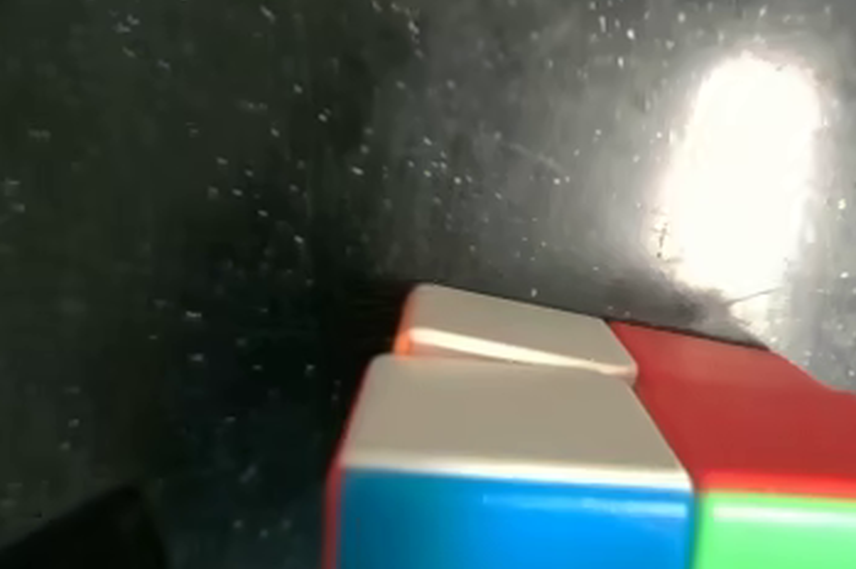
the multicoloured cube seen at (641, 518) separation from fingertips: 4.6 centimetres
